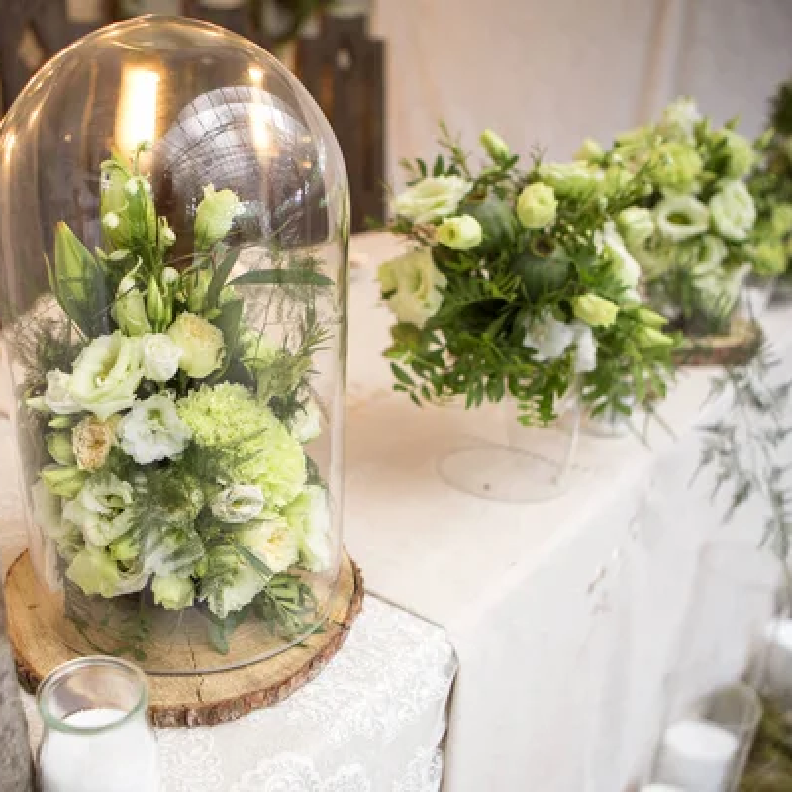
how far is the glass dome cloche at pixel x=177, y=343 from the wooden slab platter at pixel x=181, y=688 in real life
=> 211 millimetres
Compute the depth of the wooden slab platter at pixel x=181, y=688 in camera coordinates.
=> 656 millimetres
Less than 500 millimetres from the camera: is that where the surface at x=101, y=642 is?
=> no
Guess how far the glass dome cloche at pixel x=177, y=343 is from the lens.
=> 618 millimetres
